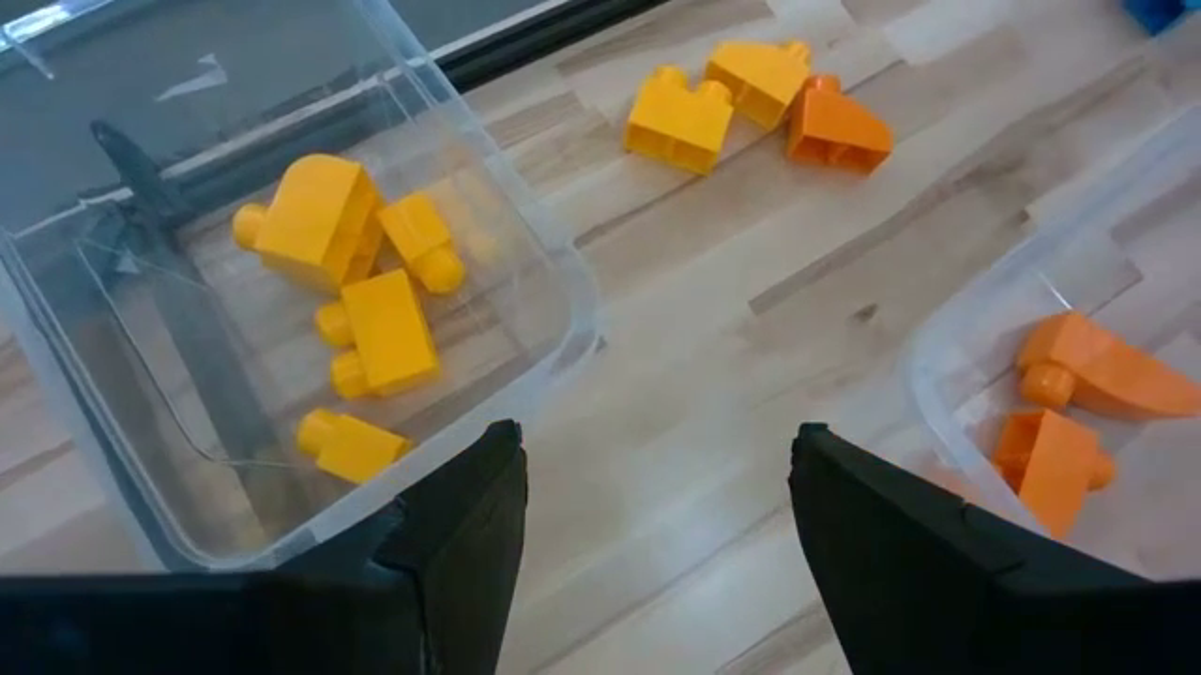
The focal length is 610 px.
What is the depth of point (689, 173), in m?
0.424
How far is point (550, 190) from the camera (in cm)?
41.3
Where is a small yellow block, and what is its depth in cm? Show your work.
Location: (678, 124)
Edge pixels: (636, 103), (725, 133)
Apparent size = sqrt((725 - 636)^2 + (133 - 103)^2) = 94 px
Actual size: about 6.2 cm
Depth = focal length * actual size / apparent size = 610 * 6.2 / 94 = 40.2 cm
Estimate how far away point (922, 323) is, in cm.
41.1
